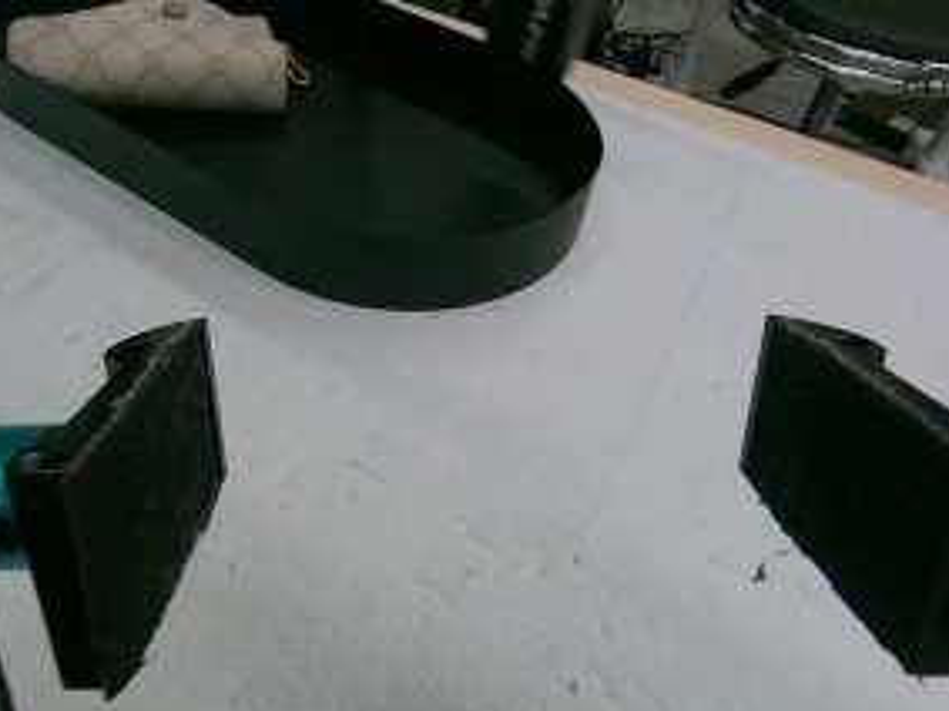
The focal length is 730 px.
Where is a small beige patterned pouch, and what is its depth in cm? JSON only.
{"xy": [152, 55], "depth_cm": 29.1}
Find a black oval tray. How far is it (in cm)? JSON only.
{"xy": [397, 192], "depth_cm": 29.1}
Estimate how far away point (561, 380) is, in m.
0.233
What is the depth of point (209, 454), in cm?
10.5
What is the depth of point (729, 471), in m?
0.214
